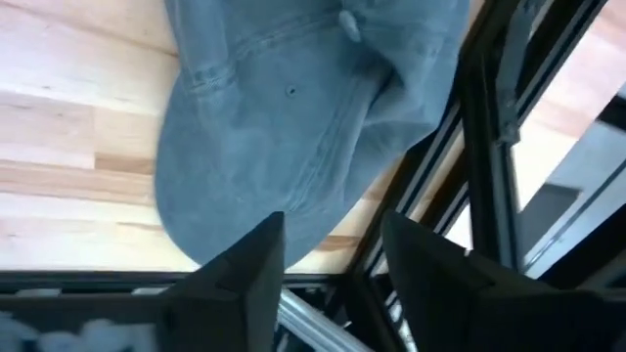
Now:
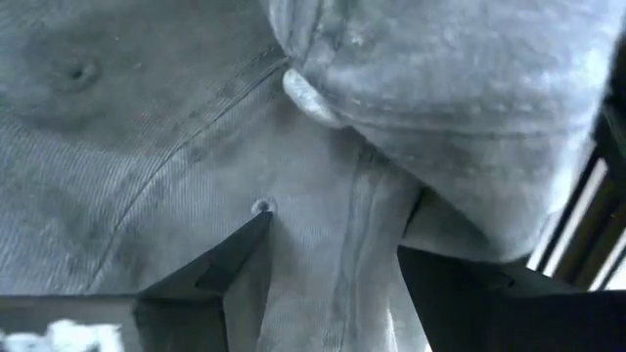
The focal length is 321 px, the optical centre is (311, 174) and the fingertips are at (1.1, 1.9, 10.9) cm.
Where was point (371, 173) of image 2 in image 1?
[357, 75]
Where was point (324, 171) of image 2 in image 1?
[333, 71]
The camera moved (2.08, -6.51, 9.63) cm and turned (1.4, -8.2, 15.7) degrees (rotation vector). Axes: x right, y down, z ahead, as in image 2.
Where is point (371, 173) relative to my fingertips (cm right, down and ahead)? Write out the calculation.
In image 1: (357, 75)
Lens distortion: small
Corrected for the turn = (357, 75) rotated by (-1.4, 8.2, -15.7) degrees = (376, 66)
Parallax in y = 66 - 173 = -107 px
Pixels from centre = 66 - 174 = -108 px
Depth = (focal length * move down - pixels from centre * move ahead) / parallax = (321 * (-6.51) - (-108) * 9.63) / (-107) = (-2089.71 - (-1040.04)) / (-107) = -1049.67 / (-107) = 9.8 cm
Right of the camera = (x - centre x) * depth / focal length = (371 - 311) * 9.8 / 321 = 1.8 cm
Down from the camera = (y - centre y) * depth / focal length = (173 - 174) * 9.8 / 321 = 0.0 cm
From the fingertips = (right, down, depth) - fingertips = (1.8, 0.0, 9.8) - (1.1, 1.9, 10.9) = (0.7, -1.9, -1.1) cm
Between the fingers? no
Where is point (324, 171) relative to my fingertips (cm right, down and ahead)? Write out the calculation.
In image 1: (333, 71)
Lens distortion: small
Corrected for the turn = (333, 71) rotated by (-1.4, 8.2, -15.7) degrees = (351, 70)
Parallax in y = 70 - 171 = -101 px
Pixels from centre = 70 - 174 = -104 px
Depth = (focal length * move down - pixels from centre * move ahead) / parallax = (321 * (-6.51) - (-104) * 9.63) / (-101) = (-2089.71 - (-1001.52)) / (-101) = -1088.19 / (-101) = 10.8 cm
Right of the camera = (x - centre x) * depth / focal length = (324 - 311) * 10.8 / 321 = 0.4 cm
Down from the camera = (y - centre y) * depth / focal length = (171 - 174) * 10.8 / 321 = -0.1 cm
From the fingertips = (right, down, depth) - fingertips = (0.4, -0.1, 10.8) - (1.1, 1.9, 10.9) = (-0.7, -2.0, -0.1) cm
Between the fingers? no
